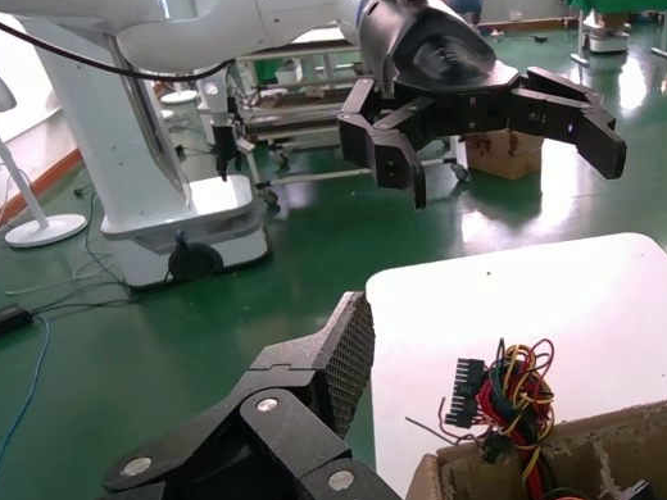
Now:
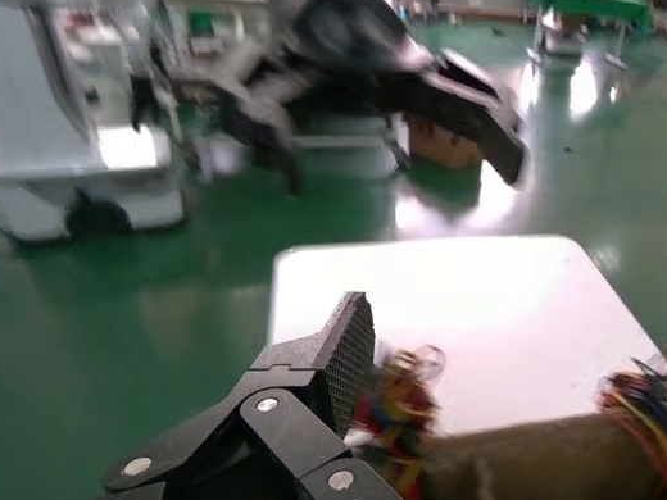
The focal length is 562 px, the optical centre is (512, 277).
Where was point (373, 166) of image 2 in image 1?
[438, 185]
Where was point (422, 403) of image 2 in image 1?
[539, 392]
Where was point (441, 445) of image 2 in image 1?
[559, 431]
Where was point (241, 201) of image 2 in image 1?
[318, 232]
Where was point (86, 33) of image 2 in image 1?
[165, 94]
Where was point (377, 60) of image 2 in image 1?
[470, 81]
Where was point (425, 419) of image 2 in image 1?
[544, 407]
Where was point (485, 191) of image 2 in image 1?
[546, 198]
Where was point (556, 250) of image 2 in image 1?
[629, 247]
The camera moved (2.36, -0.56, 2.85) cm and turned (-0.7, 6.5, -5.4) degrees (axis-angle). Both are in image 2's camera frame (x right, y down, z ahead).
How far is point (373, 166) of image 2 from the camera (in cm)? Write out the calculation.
In image 1: (438, 185)
Lens distortion: small
Without the rotation = (438, 185) rotated by (0.7, -6.5, 5.4) degrees = (381, 166)
Shift in x = 381 − 373 = 8 px, too small to triangulate
Depth by eye ≈ 279.6 cm
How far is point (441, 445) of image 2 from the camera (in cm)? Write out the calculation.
In image 1: (559, 431)
Lens distortion: small
Without the rotation = (559, 431) rotated by (0.7, -6.5, 5.4) degrees = (481, 424)
Shift in x = 481 − 441 = 40 px
Pixels from centre = 481 − 512 = -31 px
Depth = (focal length × move right − pixels from centre × move ahead) / shift = (562 × 2.36 − (-31) × 2.85) / 40 = (1326.32 − (-88.35)) / 40 = 1414.67 / 40 = 35.4 cm
